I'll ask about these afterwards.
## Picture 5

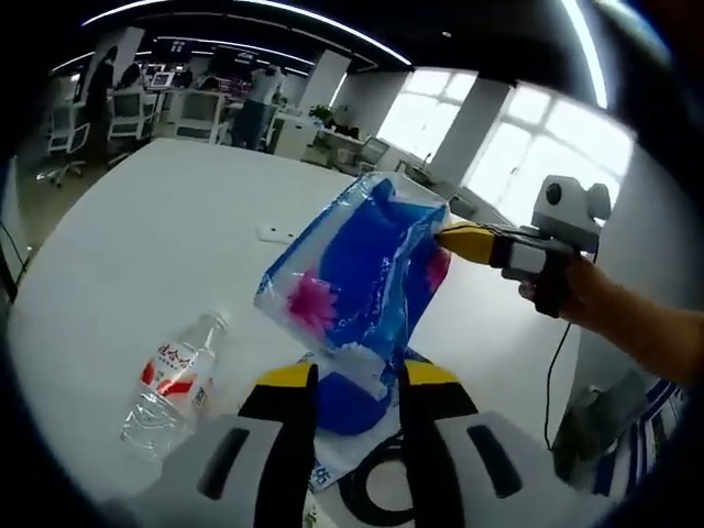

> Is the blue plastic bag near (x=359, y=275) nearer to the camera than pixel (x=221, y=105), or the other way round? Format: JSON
{"estimate": "blue plastic bag near (x=359, y=275)"}
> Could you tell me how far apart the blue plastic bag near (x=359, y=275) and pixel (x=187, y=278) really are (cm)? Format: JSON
{"estimate_cm": 24.1}
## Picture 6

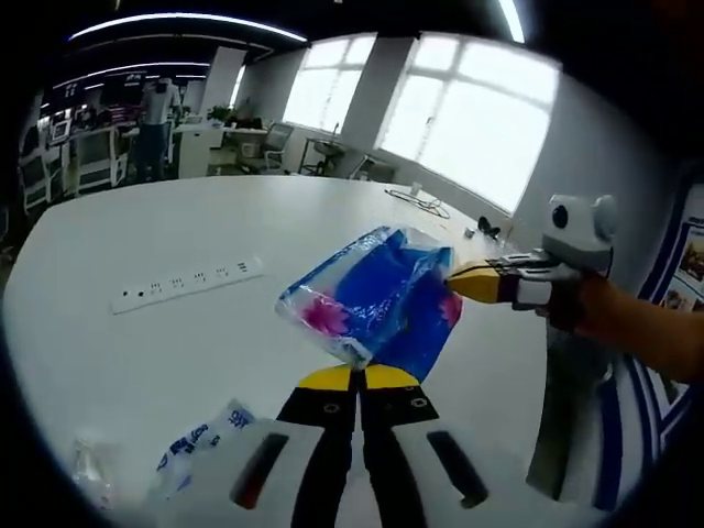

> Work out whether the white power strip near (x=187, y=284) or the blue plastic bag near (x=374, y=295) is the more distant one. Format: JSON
{"estimate": "white power strip"}
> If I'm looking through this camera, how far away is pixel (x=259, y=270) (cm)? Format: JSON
{"estimate_cm": 38.8}
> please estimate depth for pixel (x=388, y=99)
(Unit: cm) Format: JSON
{"estimate_cm": 222.4}
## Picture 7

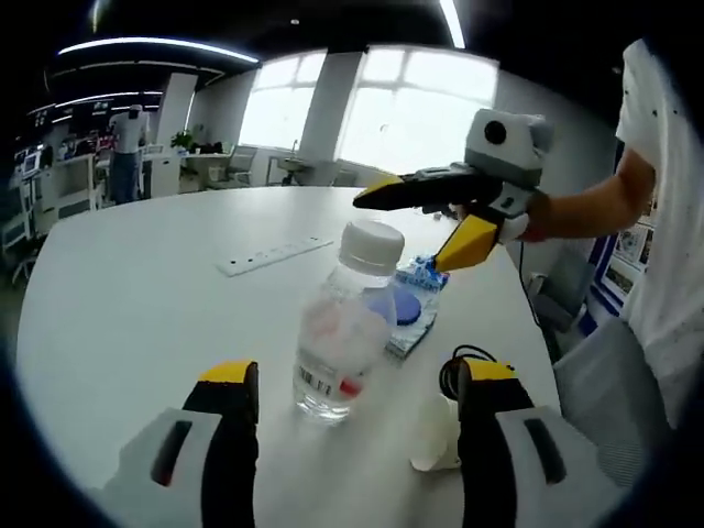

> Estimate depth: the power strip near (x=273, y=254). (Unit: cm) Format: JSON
{"estimate_cm": 43.4}
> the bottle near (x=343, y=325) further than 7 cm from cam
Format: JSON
{"estimate": true}
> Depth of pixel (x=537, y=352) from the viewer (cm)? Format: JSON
{"estimate_cm": 32.8}
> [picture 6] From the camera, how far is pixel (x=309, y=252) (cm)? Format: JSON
{"estimate_cm": 49.1}
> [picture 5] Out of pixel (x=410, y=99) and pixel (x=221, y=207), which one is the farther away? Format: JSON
{"estimate": "pixel (x=410, y=99)"}
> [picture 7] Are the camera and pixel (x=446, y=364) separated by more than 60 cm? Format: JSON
{"estimate": false}
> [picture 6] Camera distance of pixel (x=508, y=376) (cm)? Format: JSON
{"estimate_cm": 33.9}
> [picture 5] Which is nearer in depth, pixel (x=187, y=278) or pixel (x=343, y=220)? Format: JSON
{"estimate": "pixel (x=343, y=220)"}
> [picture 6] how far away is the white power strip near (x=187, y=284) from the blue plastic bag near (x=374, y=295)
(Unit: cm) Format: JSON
{"estimate_cm": 32.4}
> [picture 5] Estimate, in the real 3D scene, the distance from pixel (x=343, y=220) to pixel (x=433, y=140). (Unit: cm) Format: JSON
{"estimate_cm": 356.4}
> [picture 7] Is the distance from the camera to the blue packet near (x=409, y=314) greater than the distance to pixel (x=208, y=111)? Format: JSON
{"estimate": false}
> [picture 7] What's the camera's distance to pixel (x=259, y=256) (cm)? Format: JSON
{"estimate_cm": 41.2}
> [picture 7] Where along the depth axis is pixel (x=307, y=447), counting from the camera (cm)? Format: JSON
{"estimate_cm": 14.5}
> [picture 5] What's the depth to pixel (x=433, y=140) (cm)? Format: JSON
{"estimate_cm": 301.7}
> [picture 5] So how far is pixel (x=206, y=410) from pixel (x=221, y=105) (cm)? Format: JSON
{"estimate_cm": 236.7}
